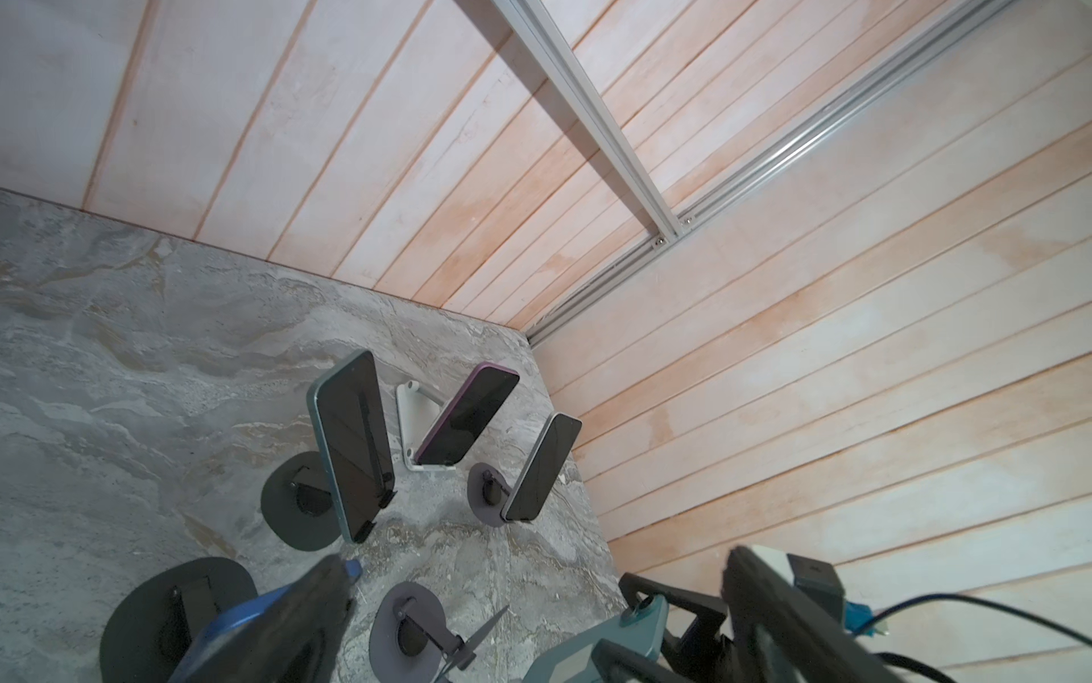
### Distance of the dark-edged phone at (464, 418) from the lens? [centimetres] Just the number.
45.3

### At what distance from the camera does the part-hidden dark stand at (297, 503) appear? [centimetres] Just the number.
35.1

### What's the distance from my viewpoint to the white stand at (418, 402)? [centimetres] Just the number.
51.3

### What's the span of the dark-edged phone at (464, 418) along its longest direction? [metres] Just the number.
0.149

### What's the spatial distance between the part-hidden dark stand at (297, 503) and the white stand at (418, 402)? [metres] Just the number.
0.186

